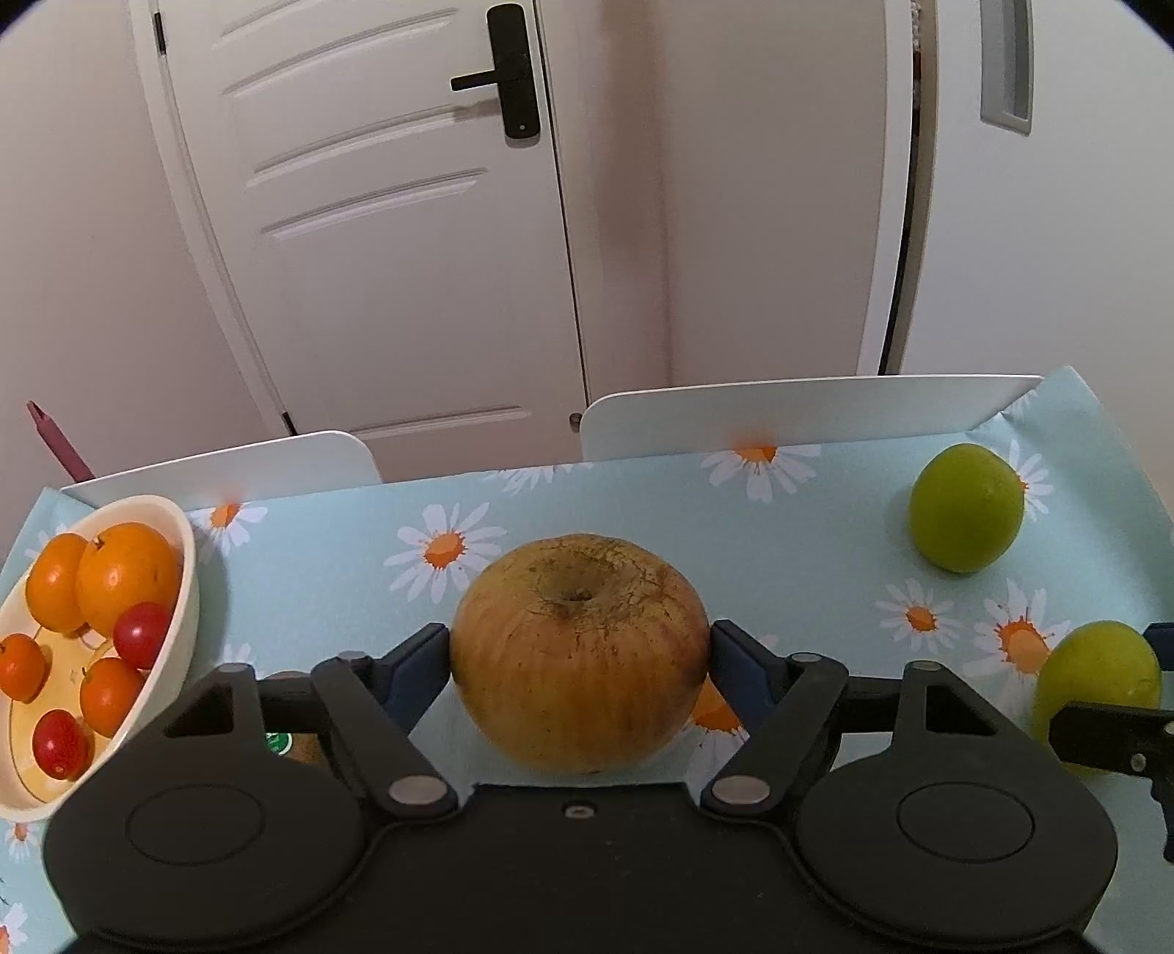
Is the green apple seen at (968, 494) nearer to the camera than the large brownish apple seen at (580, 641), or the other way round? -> The large brownish apple
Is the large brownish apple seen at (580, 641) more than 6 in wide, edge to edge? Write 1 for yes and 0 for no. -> 0
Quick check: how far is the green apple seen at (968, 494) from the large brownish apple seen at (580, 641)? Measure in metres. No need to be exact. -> 0.17 m
